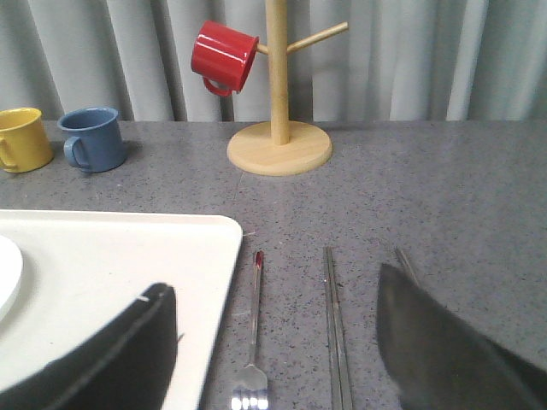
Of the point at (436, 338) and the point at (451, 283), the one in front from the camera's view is the point at (436, 338).
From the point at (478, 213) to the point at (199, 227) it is 29.9 cm.
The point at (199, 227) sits 45.2 cm from the camera.
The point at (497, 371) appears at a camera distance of 7.0 cm.
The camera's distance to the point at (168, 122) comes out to 69.3 cm.
